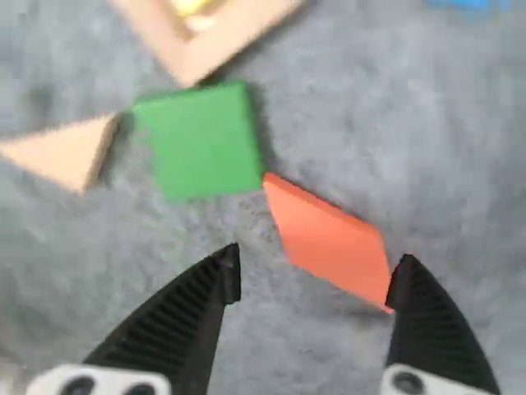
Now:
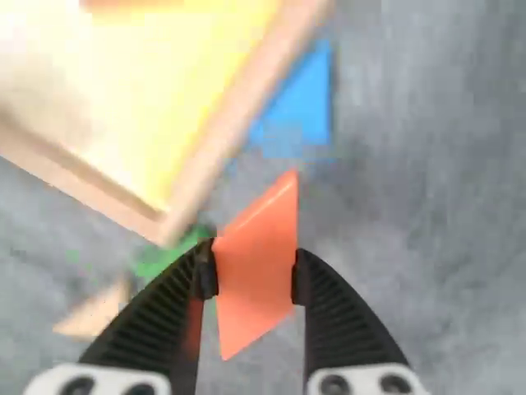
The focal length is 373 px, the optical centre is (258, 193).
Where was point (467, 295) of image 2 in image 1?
[497, 299]
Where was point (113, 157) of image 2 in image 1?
out of view
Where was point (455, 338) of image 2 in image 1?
hidden
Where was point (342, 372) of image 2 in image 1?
on the gripper
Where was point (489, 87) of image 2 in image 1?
out of view
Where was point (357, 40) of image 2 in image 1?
out of view
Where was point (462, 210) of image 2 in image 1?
out of view
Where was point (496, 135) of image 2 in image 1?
out of view
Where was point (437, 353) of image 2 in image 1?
hidden
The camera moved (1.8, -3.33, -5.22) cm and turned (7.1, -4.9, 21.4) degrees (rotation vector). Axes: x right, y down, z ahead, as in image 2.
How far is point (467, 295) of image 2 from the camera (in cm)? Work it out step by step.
In image 1: (497, 299)
Lens distortion: small
Without the rotation = (497, 299) rotated by (-7.1, 4.9, -21.4) degrees = (586, 247)
Parallax in x = 586 − 467 = 119 px
Pixels from centre = 586 − 258 = 328 px
Depth = (focal length × move right − pixels from centre × move ahead) ÷ parallax = (373 × 1.8 − 328 × (-5.22)) ÷ 119 = (671.4 − (-1712.16)) ÷ 119 = 2383.56 ÷ 119 = 20.0 cm
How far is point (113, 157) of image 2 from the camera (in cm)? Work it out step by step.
In image 1: out of view, so can't triangulate
Depth ≈ 16.0 cm
